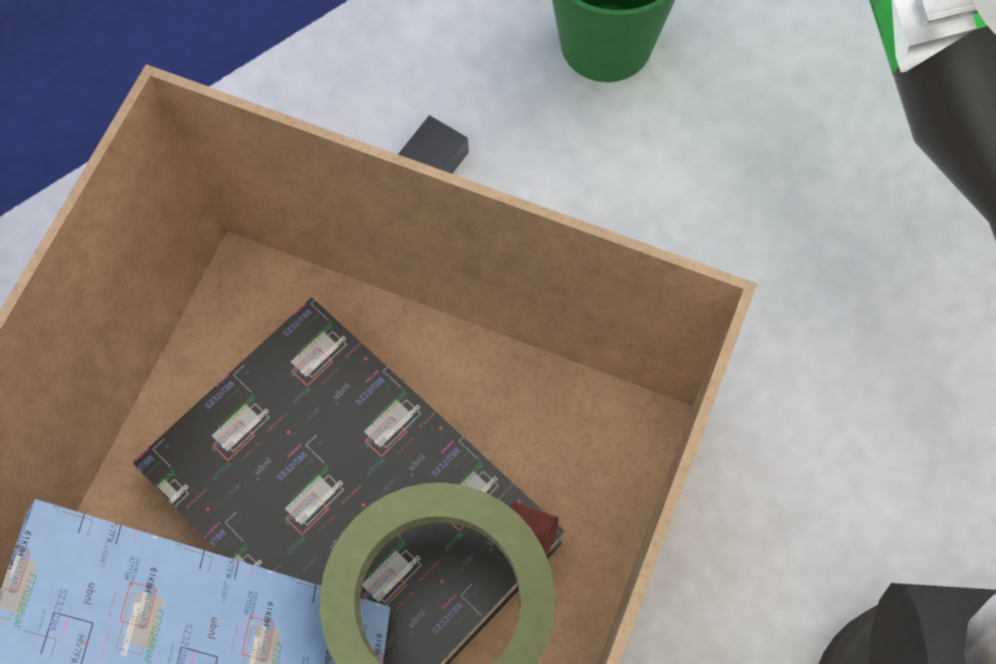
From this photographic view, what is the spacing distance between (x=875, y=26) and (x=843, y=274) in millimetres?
175

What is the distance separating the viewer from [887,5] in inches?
24.43

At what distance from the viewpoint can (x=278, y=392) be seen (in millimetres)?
667

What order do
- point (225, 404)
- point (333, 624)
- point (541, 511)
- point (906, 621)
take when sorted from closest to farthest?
1. point (906, 621)
2. point (333, 624)
3. point (541, 511)
4. point (225, 404)

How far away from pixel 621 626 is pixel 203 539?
27.7 cm

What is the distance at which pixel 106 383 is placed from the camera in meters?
0.66

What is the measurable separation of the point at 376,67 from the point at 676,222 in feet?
0.70

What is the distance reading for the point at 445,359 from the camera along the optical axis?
706mm

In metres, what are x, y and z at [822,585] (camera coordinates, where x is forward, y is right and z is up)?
(0.660, 0.173, -0.135)

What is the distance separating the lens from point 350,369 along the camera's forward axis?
2.201 ft

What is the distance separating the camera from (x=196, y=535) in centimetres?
67.1

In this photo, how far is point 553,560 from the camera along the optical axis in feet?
2.18

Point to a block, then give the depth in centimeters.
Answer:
(436,145), 73.9 centimeters

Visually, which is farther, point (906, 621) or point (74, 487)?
point (74, 487)

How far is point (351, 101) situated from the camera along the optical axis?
0.77m

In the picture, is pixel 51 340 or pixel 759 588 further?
pixel 759 588

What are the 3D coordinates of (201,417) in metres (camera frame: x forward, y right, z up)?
(0.662, -0.158, -0.046)

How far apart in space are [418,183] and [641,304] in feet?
0.40
